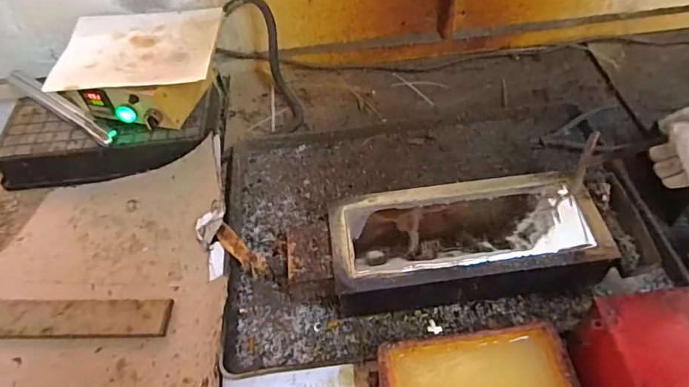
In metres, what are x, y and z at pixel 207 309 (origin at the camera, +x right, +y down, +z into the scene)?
(-0.184, 0.156, 0.660)

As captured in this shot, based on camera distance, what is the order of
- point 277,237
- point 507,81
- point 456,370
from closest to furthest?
point 456,370, point 277,237, point 507,81

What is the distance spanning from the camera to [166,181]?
806mm

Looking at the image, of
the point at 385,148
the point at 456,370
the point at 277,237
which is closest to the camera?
the point at 456,370

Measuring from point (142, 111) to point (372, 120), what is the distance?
0.393m

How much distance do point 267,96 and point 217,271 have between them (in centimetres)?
39.9

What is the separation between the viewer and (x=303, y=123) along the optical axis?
89.1 centimetres

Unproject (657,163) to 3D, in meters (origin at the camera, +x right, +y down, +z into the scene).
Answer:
(0.335, -0.032, 0.499)

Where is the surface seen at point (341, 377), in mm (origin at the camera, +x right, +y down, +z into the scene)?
(-3, 221, 584)

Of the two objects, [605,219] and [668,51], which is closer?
[605,219]

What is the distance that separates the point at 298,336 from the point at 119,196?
1.362 ft

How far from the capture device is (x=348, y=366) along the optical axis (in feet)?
1.942

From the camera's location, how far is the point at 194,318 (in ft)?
2.170

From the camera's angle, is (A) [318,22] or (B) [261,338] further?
(A) [318,22]

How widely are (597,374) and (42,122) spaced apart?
0.930m

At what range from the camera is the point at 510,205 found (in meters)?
0.615

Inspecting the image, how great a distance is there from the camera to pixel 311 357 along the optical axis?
597 mm

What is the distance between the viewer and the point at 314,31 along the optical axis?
0.957 m

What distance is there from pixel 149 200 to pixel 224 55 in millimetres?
345

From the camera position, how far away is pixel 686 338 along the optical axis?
0.469 m

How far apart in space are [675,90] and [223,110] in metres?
0.858

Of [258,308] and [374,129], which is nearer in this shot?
[258,308]

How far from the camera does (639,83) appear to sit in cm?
89.9
